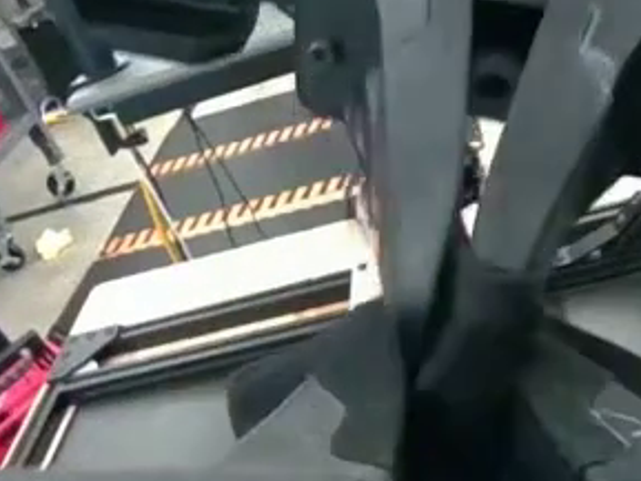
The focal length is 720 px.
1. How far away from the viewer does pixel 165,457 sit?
Around 0.577 metres
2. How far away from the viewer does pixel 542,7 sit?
Around 0.124 metres
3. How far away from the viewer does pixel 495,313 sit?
Around 0.078 metres
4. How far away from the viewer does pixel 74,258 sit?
Around 2.781 metres
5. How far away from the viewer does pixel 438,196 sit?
Around 0.084 metres
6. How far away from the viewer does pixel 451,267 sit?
Around 0.083 metres
